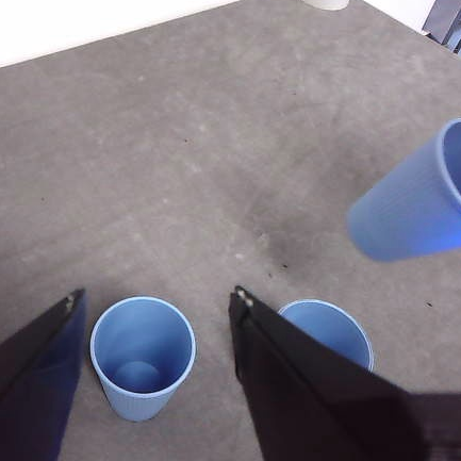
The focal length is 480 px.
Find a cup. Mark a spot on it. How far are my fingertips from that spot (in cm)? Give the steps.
Where the fingertips would meet: at (159, 303), depth ≈ 13.3 cm
Cup: at (431, 206), depth ≈ 36.9 cm
Ahead = object depth - fingertip depth = 36.9 - 13.3 = 23.6 cm
Right of the fingertips ≈ 20.7 cm
Down from the fingertips ≈ -2.7 cm
Straight-line distance = sqrt(ahead^2 + right^2 + down^2) = sqrt(23.6^2 + 20.7^2 + (-2.7)^2) = 31.5 cm
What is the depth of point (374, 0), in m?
1.196
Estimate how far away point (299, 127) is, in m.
0.748
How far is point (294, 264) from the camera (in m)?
0.579
